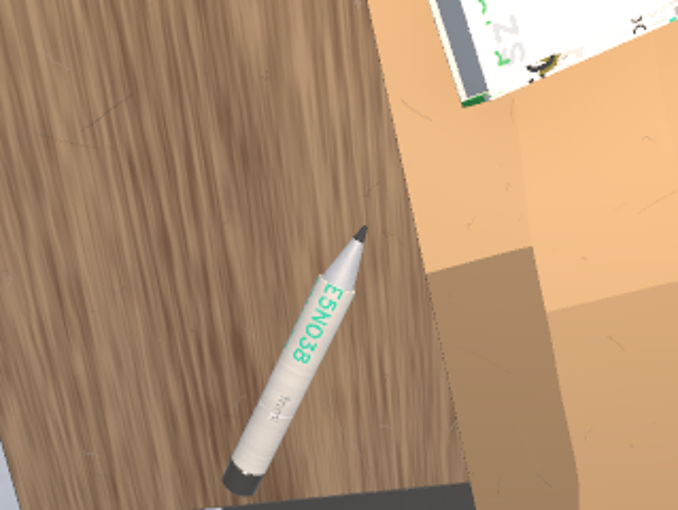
[request] Could you estimate how far the marker @ (294, 370) is from the camera? Measure in cm. Answer in a sentence.
[reply] The marker @ (294, 370) sits about 20.7 cm away.
[request] Compute the depth of point (411, 47) in camera coordinates. Measure in cm. Answer in a sentence.
[reply] It's about 20.6 cm away.
[request] How far does point (247, 296) lie from the point of view of this shot? Measure in cm. Tell me briefly.
[reply] Somewhere near 21.7 cm.
[request] Let me know the depth of point (168, 177). Measure in cm. Tell me briefly.
[reply] Estimated at 20.8 cm.
[request] Camera distance of point (77, 351)? Measure in cm. Tell me briefly.
[reply] Estimated at 21.6 cm.
[request] depth of point (147, 277)
Measure in cm. Answer in a sentence.
[reply] That's 21.3 cm.
